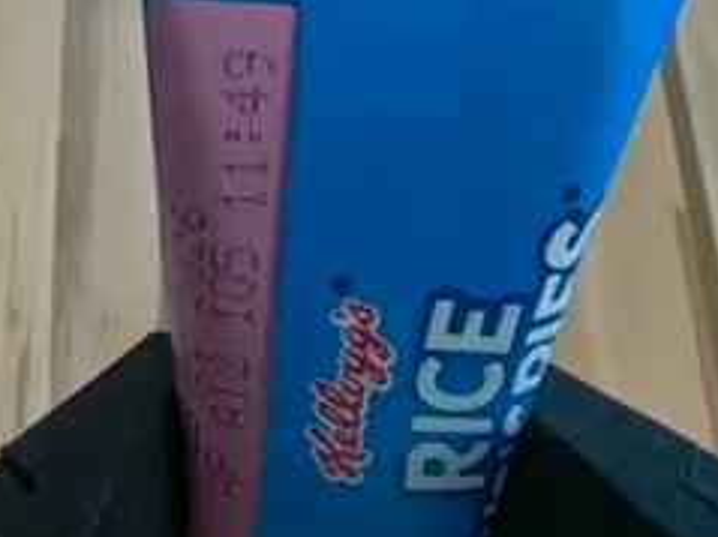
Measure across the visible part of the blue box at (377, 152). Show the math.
True span ≈ 3.6 cm
Edges: (156, 169), (629, 134)
Apparent span = sqrt((629 - 156)^2 + (169 - 134)^2) = 474 px
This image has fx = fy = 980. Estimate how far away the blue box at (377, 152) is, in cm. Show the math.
Distance from the camera = focal length * true span / apparent span = 980 * 3.6 / 474 = 7.4 cm
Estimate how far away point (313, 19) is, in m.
0.068
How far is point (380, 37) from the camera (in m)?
0.068
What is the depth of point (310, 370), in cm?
8.0
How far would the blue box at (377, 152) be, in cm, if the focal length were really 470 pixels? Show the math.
Distance from the camera = focal length * true span / apparent span = 470 * 3.6 / 474 = 3.6 cm
